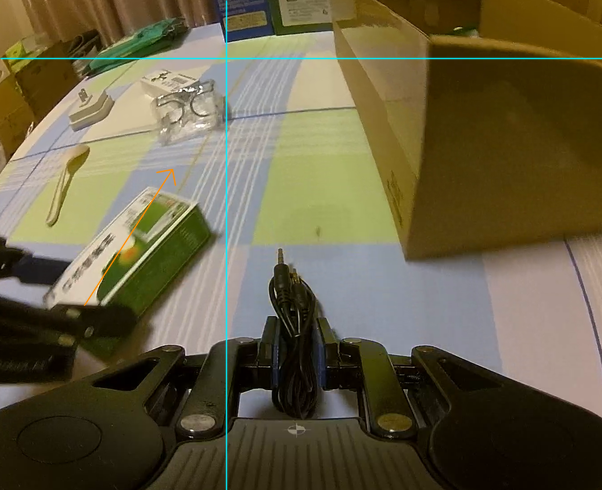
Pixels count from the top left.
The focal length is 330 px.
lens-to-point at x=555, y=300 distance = 6 inches
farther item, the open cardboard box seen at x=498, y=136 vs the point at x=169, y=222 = The point at x=169, y=222
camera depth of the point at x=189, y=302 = 8 inches
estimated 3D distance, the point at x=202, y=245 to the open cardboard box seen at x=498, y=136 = 7 inches
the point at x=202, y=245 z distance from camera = 8 inches
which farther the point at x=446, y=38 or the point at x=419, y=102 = The point at x=419, y=102
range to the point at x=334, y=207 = 9 inches
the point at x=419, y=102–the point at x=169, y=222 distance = 6 inches
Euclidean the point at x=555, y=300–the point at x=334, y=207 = 6 inches
